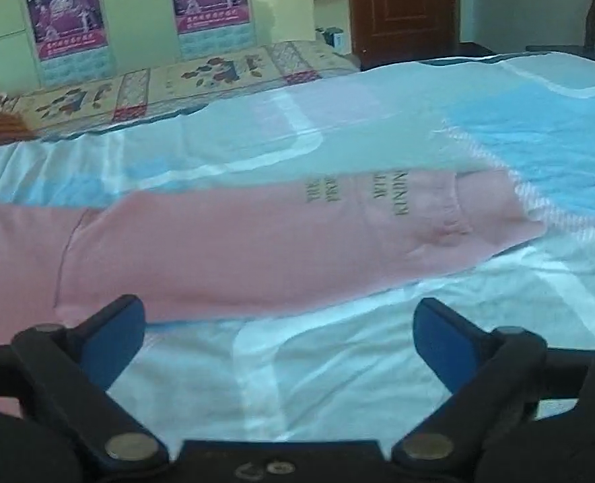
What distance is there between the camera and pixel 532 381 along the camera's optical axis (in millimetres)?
80

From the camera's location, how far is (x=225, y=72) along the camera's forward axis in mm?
1808

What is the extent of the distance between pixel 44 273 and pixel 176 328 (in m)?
0.143

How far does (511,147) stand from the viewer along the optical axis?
1.553 ft

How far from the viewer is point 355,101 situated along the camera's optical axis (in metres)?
0.611

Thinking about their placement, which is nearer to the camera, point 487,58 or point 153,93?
point 487,58

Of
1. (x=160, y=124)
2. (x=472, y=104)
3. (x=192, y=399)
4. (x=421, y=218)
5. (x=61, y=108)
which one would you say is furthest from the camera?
(x=61, y=108)

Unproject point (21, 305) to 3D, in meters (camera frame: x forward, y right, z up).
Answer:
(0.357, -0.219, -0.056)

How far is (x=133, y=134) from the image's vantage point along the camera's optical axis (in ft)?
2.003

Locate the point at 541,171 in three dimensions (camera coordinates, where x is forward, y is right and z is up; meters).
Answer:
(0.432, 0.231, 0.062)

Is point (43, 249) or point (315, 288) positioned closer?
point (315, 288)

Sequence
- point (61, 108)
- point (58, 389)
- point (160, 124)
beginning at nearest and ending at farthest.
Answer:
point (58, 389) < point (160, 124) < point (61, 108)

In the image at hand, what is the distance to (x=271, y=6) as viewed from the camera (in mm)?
2454

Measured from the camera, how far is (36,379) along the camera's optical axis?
0.072 m

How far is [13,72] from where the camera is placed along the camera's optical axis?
2254mm

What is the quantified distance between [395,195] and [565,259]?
0.157 metres

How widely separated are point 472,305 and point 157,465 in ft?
0.981

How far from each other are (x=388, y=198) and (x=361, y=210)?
0.095 feet

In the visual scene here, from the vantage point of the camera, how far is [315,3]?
2.736m

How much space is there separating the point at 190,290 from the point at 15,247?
198 millimetres

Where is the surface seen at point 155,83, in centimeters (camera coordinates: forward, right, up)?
(177.8, -53.6, 58.9)

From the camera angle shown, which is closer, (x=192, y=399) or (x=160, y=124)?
(x=192, y=399)

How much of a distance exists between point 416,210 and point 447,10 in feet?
10.965
